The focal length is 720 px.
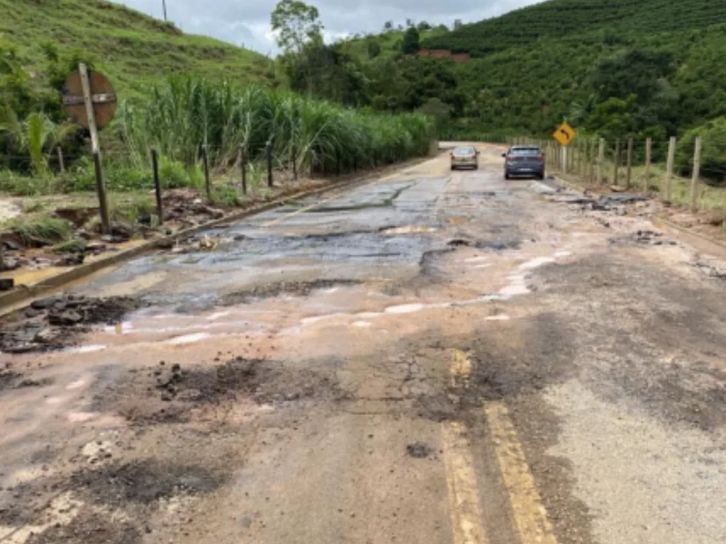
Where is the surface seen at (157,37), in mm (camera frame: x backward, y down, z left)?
(-65833, -21398, 18736)

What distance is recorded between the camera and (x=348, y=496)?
11.2 feet

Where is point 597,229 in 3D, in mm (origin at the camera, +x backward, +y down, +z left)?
(-13315, -794, -4392)

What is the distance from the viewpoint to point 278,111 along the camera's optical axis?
82.1ft

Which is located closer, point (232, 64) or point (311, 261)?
point (311, 261)

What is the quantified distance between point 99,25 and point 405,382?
6612cm

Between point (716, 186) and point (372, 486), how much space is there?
1396 inches

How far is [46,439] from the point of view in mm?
4133

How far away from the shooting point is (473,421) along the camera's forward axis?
4224 mm

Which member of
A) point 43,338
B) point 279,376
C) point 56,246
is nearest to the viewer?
point 279,376

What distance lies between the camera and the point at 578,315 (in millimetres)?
6677

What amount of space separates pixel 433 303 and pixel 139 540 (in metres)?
4.47

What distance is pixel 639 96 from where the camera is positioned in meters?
65.9

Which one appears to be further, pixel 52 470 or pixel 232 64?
pixel 232 64

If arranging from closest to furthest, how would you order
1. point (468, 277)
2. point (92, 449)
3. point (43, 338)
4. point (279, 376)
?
point (92, 449) < point (279, 376) < point (43, 338) < point (468, 277)

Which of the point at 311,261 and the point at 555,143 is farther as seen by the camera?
the point at 555,143

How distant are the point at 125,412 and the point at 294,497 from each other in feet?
5.18

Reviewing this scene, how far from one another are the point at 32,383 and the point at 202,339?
4.53 feet

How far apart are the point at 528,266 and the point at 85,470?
22.0 feet

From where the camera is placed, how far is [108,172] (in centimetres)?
1959

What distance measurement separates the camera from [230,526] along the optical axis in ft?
10.4

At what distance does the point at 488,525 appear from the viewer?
3.12 metres

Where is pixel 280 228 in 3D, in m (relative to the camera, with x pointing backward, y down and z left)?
(-14.03, -0.84, 1.60)
